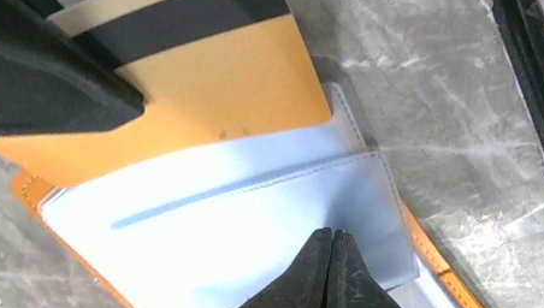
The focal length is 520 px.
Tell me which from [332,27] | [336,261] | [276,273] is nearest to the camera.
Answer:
[336,261]

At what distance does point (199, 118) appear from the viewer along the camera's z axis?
143 mm

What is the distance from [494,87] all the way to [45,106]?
0.110 meters

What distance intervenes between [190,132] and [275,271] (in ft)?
0.164

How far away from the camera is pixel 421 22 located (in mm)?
133

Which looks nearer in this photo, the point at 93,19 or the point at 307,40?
the point at 93,19

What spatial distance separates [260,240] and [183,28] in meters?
0.067

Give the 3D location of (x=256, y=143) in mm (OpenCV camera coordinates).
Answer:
(-4, -3, 148)

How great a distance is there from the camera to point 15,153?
0.160m

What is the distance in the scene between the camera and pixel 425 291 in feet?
0.494

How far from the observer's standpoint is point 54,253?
19.9 centimetres

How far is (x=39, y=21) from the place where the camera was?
0.375 ft

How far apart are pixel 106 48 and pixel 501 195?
0.110m

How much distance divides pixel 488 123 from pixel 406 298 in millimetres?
58

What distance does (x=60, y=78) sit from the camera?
0.120m

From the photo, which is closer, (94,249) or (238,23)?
(238,23)

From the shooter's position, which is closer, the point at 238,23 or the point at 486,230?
the point at 238,23

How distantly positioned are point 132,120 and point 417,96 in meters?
0.076

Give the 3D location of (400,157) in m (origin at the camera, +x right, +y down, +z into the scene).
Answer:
(0.037, 0.001, 0.147)

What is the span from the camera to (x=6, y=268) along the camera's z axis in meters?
0.208

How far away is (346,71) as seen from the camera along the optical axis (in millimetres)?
143

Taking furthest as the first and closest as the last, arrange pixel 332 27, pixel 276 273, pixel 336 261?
pixel 276 273 > pixel 332 27 > pixel 336 261

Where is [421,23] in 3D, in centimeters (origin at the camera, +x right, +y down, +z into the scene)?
(3.9, -3.4, 13.3)
